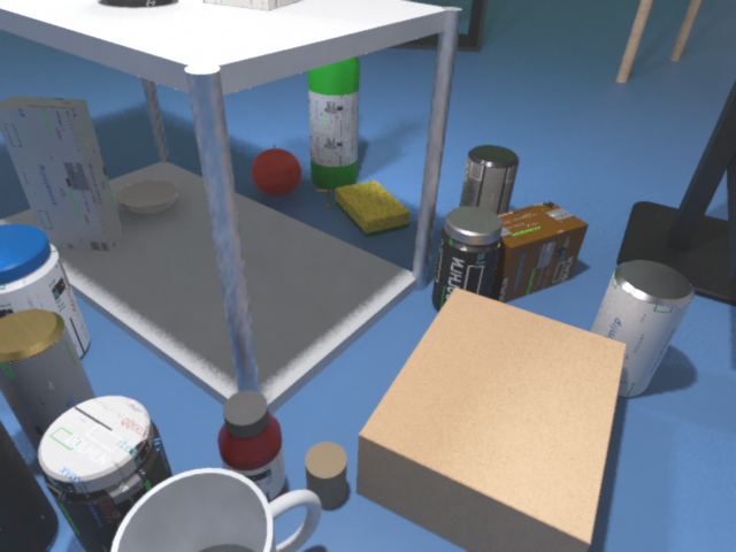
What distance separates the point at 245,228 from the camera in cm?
69.9

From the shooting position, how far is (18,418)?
0.379 meters

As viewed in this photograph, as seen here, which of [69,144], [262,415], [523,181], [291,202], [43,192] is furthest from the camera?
[523,181]

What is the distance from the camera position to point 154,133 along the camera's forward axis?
32.47 inches

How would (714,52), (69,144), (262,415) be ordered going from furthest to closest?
1. (714,52)
2. (69,144)
3. (262,415)

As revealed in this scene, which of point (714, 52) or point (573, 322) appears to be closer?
point (573, 322)

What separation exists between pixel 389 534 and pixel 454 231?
28.6 cm

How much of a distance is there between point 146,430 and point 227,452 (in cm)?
6.3

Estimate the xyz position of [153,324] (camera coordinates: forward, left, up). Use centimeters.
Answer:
(54.0, 22.3, -5.1)

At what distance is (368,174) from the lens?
2.904ft

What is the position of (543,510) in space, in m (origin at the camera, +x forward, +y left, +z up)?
(0.329, -0.111, -0.148)

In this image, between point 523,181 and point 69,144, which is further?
point 523,181

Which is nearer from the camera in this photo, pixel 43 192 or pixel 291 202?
pixel 43 192

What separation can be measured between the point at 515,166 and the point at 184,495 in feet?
1.719

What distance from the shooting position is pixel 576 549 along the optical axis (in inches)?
12.66

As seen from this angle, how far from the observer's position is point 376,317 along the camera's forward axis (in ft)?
1.886

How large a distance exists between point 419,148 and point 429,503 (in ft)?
2.402

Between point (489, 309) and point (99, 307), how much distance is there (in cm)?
41.5

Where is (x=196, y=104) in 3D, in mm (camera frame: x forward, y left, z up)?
(281, 93, 93)

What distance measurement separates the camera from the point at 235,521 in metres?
0.355

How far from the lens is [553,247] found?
1.975 ft

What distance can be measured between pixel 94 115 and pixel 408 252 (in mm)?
768

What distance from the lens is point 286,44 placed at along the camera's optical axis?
12.93 inches
